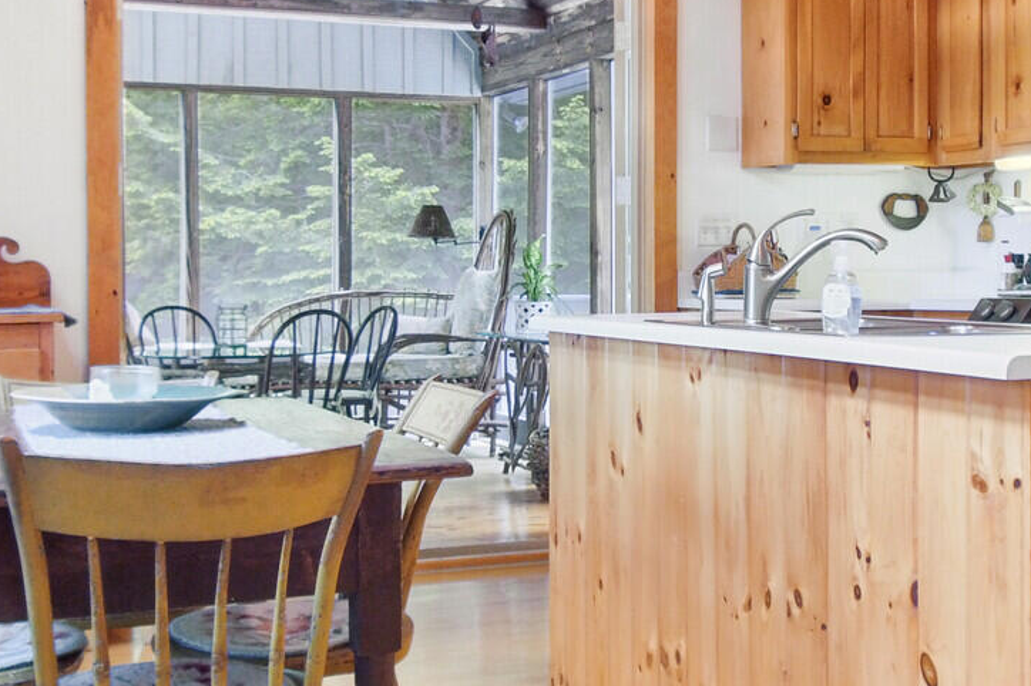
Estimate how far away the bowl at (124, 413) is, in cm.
236.5
